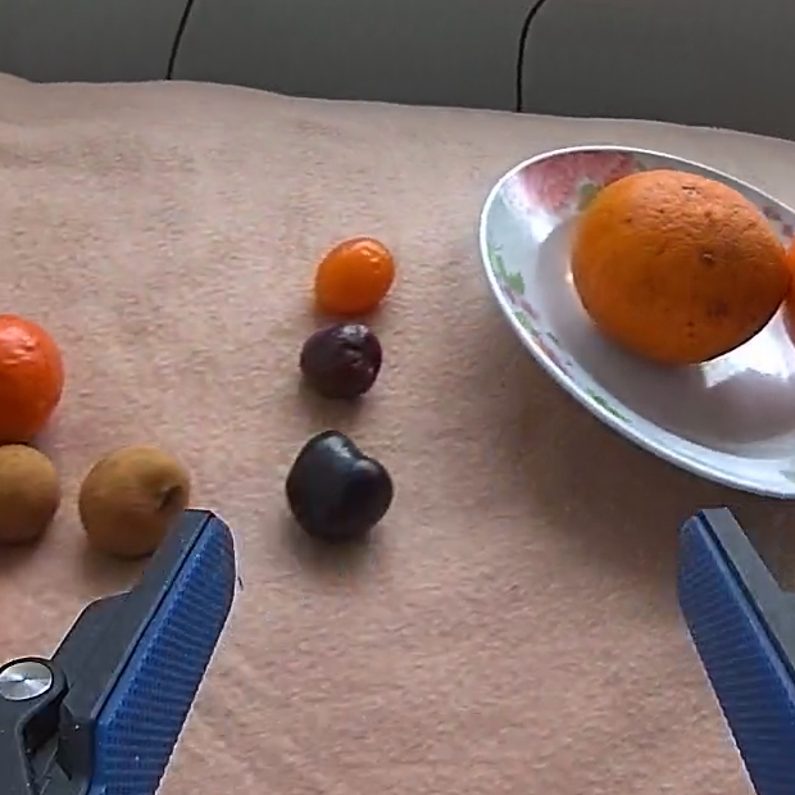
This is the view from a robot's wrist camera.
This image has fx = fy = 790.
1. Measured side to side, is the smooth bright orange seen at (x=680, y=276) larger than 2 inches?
Yes.
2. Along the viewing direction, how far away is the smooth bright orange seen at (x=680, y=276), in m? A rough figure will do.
0.24 metres.
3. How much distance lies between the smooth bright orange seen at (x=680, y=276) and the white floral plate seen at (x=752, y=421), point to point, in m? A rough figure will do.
0.06 metres.
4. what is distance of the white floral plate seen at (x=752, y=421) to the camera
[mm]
255 millimetres.
